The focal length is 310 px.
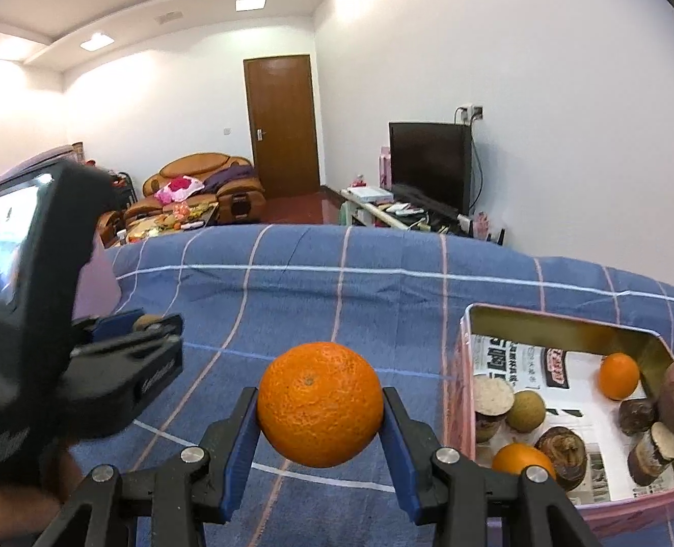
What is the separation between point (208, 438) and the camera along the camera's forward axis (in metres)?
0.077

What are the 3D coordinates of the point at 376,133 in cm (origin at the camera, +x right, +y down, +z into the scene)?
(34.9, -122.4, 250.9)

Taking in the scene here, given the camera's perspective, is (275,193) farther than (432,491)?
Yes

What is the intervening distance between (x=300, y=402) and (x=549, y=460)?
132 mm

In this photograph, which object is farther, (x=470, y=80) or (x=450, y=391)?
(x=470, y=80)

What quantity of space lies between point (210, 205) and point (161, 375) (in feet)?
7.818

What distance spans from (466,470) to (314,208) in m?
3.763

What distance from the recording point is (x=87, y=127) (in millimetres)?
2891

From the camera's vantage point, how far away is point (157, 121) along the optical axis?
327.3cm

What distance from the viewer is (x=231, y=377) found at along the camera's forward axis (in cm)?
21.4

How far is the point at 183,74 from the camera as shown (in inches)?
124.03

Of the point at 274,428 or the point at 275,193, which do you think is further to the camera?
the point at 275,193

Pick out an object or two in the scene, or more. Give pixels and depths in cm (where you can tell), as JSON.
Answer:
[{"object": "cloth", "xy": [313, 294], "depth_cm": 27.0}, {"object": "pale round fruit", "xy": [526, 410], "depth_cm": 14.8}, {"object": "pink tin box", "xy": [458, 371]}]

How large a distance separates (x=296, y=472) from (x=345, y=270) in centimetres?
17.1

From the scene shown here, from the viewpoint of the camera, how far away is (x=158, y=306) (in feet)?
0.993

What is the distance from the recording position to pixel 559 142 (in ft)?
2.992

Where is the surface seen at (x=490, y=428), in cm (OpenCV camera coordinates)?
(8.8, 8.3, 14.3)

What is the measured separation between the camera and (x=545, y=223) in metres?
1.074
